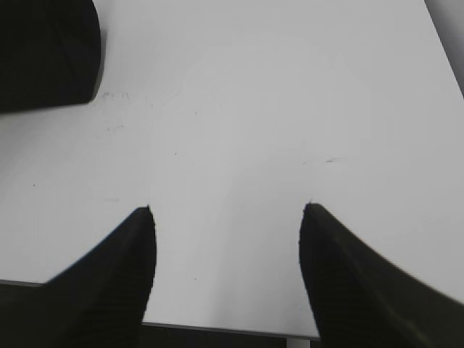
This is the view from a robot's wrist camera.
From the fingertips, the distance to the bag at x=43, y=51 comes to 0.363m.
